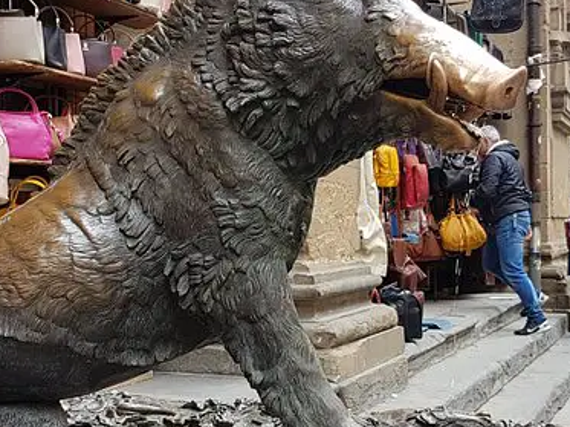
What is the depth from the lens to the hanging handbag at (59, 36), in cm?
417.6
